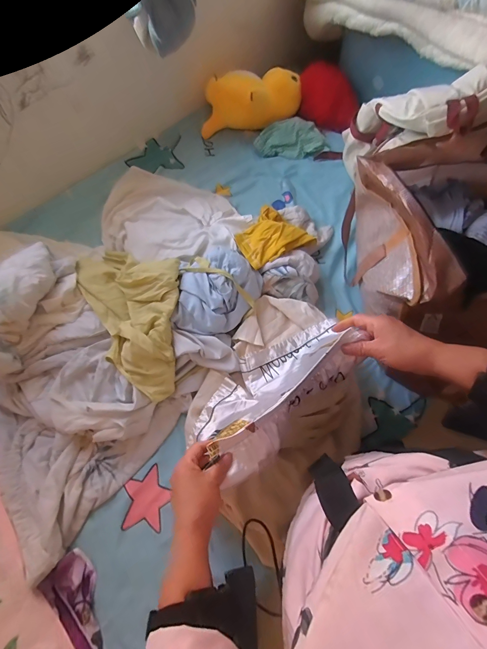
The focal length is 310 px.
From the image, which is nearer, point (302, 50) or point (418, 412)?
point (418, 412)

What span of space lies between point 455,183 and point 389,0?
1.844 ft

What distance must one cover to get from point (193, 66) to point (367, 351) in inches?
47.86

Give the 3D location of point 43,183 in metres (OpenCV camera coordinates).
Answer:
(-0.627, -0.442, 0.985)

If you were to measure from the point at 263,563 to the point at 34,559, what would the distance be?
1.577ft

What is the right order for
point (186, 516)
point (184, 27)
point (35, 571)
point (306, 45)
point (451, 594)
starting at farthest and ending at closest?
point (306, 45) → point (184, 27) → point (35, 571) → point (186, 516) → point (451, 594)

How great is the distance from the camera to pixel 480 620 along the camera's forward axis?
15.3cm

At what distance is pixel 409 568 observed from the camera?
0.188 meters

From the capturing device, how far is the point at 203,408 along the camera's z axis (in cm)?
76.6

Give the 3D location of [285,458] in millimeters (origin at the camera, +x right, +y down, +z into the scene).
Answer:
(95, 301, 707)

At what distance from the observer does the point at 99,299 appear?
0.825 m

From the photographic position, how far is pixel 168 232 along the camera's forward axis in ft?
3.080

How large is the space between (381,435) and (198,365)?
1.538 feet

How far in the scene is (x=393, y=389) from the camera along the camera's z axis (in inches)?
30.75

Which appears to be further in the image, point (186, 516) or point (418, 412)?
point (418, 412)

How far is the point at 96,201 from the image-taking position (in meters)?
1.077

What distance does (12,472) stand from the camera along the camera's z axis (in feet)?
2.468

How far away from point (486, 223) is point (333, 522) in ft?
2.431

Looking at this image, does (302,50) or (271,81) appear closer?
(271,81)

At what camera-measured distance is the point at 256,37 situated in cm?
112.1

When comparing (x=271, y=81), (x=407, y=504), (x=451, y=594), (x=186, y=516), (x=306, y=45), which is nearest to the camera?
(x=451, y=594)

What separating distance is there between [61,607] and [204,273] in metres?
0.787

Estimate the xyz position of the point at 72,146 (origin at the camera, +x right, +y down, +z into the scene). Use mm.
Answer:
(-524, -546, 965)
